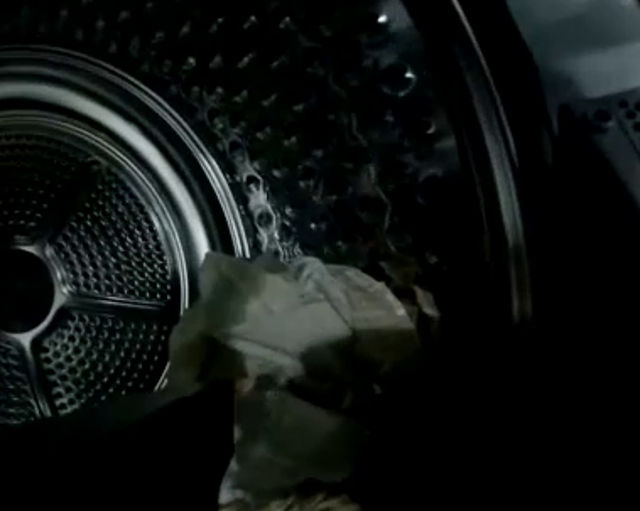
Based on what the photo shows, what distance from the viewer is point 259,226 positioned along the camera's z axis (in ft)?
1.171

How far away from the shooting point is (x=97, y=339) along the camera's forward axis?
0.235 m

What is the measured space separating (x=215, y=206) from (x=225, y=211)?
0.016 meters

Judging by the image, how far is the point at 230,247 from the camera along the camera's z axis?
0.365 m

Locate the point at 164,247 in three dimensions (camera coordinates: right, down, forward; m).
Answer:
(-0.210, -0.012, 0.314)

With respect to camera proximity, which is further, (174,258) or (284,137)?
(174,258)

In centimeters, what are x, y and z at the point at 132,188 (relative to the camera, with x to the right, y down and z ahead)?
(-24.5, -9.0, 28.5)

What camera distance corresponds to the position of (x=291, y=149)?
0.266 metres

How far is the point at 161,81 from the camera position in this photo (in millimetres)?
262

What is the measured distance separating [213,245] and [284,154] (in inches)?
6.69

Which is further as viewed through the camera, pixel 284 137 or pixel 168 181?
pixel 168 181

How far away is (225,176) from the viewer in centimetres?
34.8

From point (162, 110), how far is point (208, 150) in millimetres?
84

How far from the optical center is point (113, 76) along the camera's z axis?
23.2 cm

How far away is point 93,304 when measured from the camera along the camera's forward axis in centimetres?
23.9

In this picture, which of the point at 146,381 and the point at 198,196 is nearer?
the point at 146,381

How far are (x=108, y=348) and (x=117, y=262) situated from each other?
0.106 metres
